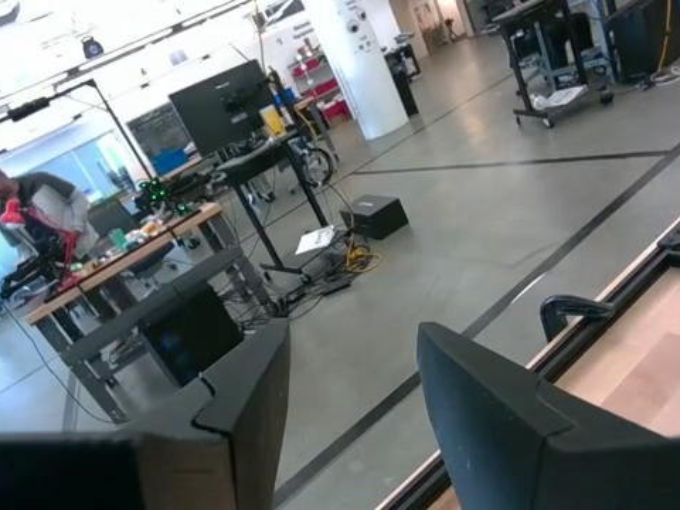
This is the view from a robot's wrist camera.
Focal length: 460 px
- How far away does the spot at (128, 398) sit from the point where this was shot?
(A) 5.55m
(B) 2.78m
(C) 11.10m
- B
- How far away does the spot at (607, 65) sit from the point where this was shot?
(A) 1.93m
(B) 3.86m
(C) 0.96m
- B
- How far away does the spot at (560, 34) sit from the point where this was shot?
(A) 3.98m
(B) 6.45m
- A
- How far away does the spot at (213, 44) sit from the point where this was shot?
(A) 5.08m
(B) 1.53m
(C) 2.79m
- A
